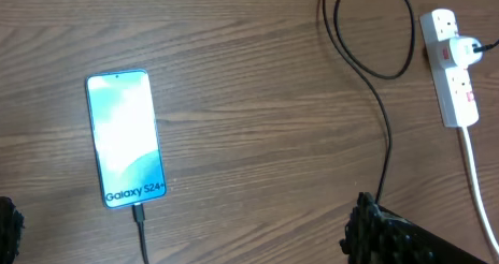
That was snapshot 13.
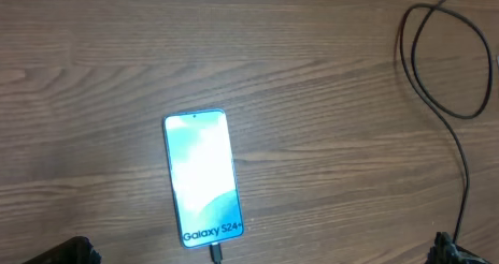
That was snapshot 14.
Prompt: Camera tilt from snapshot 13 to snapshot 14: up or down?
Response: Up.

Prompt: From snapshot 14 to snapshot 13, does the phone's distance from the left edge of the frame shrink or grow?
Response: Shrink.

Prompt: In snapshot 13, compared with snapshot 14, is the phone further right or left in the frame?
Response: Left.

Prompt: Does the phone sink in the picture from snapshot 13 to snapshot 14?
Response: Yes.

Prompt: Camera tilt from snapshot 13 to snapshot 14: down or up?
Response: Up.

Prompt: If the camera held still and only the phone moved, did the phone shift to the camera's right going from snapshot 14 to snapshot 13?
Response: No.

